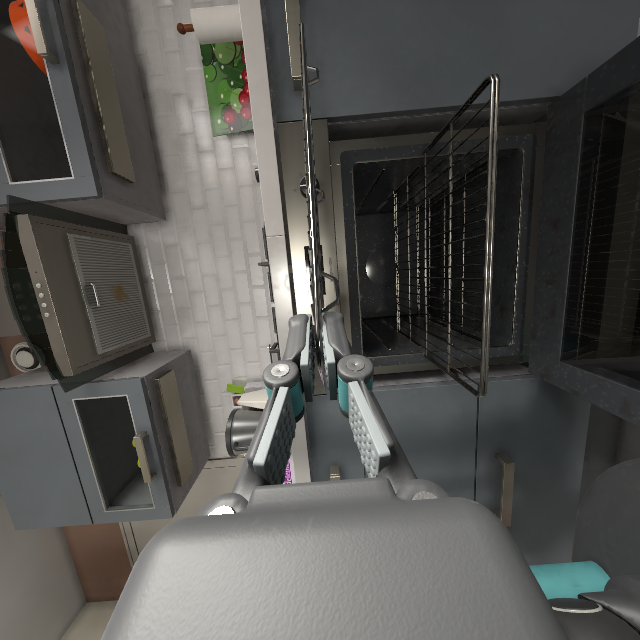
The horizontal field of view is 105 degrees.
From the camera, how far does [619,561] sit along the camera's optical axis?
404mm

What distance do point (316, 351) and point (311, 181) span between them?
11.6cm

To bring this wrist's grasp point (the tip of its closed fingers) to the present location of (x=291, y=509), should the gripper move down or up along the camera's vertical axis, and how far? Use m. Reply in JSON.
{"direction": "down", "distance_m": 0.026}

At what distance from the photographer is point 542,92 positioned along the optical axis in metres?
0.492

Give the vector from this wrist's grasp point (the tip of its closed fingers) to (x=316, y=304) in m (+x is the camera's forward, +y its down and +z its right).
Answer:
(-0.004, -0.022, -0.001)

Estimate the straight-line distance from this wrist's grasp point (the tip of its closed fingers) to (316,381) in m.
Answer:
0.480

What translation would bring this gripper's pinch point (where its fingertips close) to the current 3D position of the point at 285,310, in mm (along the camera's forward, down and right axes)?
(408, -35, -75)

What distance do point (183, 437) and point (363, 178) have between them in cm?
120.0

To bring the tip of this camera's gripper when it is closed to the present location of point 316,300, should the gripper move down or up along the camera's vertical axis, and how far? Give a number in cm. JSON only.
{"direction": "up", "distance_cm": 2.4}

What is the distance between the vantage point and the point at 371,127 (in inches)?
21.36

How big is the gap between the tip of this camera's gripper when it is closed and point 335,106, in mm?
571

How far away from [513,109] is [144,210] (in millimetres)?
1190

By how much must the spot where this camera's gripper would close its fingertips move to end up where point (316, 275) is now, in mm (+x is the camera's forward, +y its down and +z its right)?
(3, -39, -1)

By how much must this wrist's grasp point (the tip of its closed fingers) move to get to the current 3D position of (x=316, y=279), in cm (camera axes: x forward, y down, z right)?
(0.2, -3.6, -0.1)

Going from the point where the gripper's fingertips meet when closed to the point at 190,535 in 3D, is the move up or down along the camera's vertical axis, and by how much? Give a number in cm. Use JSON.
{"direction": "down", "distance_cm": 2.7}

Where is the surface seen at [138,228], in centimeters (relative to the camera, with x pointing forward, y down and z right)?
(111.7, -41.6, -82.6)

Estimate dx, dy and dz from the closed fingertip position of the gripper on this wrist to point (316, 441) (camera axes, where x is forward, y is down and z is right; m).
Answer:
(0.495, 0.299, -0.008)

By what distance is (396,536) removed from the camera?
0.043 m

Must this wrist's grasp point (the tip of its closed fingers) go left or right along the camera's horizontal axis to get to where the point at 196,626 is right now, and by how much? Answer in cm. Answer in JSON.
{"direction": "left", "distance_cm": 1.7}

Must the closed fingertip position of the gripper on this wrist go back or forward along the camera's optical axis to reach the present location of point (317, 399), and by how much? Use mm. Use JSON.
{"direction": "forward", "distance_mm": 474}
